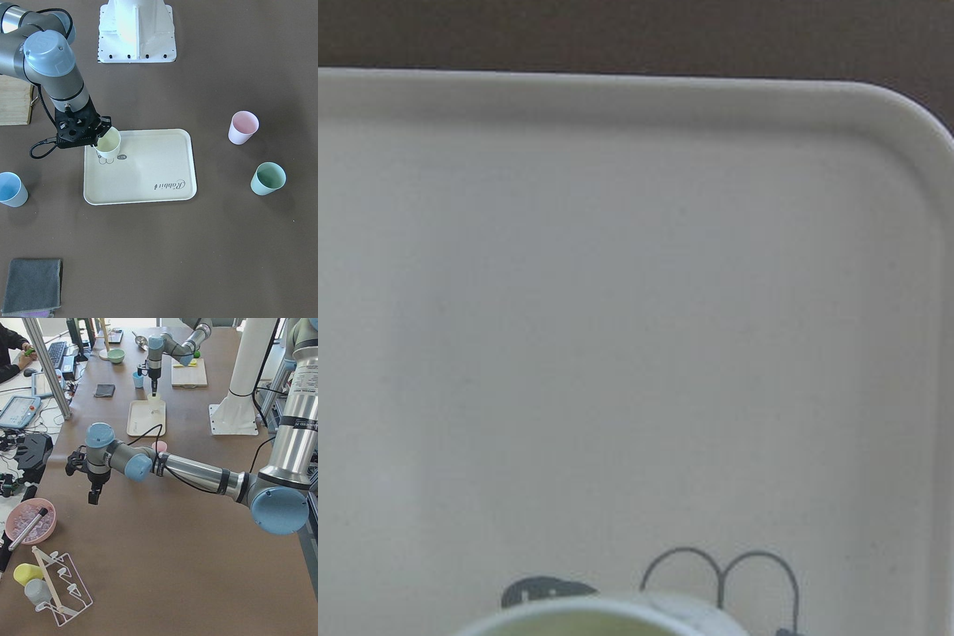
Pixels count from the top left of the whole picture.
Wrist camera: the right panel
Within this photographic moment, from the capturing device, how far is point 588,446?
235 millimetres

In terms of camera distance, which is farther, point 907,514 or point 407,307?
point 407,307

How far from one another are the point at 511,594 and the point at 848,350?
0.11 metres

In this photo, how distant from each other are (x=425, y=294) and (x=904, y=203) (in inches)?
5.24

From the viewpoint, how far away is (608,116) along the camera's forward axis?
9.44 inches

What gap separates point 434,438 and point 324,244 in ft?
0.21

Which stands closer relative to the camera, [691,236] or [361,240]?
[691,236]

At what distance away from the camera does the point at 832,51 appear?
230 mm

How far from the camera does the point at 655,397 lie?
0.23 m

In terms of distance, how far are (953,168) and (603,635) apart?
0.14 m

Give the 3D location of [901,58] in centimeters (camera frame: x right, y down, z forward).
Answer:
(7.1, -6.9, 22.6)

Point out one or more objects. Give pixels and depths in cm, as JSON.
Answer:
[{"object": "tray", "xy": [590, 311], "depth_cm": 23.8}]

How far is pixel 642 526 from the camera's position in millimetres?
230

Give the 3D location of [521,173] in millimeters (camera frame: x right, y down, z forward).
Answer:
(-32, -40, 244)

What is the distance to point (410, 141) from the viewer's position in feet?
0.83

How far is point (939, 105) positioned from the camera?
22.3cm

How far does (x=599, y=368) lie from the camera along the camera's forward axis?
0.24 m

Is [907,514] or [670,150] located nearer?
[907,514]
